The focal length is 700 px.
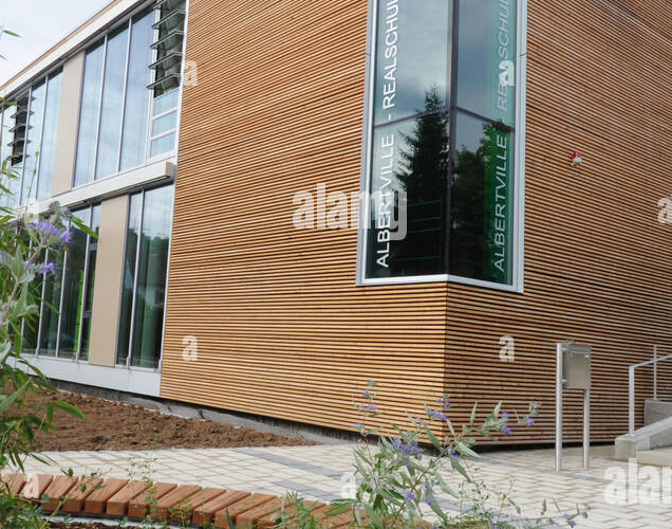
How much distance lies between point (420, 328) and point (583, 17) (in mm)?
5596

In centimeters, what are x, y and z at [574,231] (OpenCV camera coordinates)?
(335, -47, 983)

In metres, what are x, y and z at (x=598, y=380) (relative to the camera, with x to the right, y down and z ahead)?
(3.74, 1.65, 9.96)

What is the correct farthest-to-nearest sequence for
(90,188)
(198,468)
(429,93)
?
(90,188), (429,93), (198,468)

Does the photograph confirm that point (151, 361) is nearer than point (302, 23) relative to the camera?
No

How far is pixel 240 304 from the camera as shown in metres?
10.8

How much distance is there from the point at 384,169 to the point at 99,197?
347 inches

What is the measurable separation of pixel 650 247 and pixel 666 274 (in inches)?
25.0

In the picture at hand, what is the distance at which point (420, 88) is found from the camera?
8735 millimetres

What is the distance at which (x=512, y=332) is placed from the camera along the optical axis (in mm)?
8783

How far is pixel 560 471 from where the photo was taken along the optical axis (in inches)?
289

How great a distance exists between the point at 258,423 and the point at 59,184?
10945 mm

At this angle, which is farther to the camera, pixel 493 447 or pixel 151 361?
pixel 151 361

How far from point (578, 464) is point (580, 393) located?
186 centimetres

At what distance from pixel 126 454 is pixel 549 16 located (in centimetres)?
786

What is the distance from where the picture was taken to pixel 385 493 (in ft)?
6.66

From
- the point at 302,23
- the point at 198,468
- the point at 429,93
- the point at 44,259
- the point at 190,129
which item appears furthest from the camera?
the point at 190,129

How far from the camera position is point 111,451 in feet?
24.8

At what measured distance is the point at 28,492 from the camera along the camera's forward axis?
323 centimetres

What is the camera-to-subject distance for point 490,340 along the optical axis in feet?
27.7

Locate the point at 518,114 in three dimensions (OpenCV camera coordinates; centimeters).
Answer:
(239, -196, 916)

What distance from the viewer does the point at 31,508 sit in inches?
110

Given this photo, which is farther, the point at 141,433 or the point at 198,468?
the point at 141,433
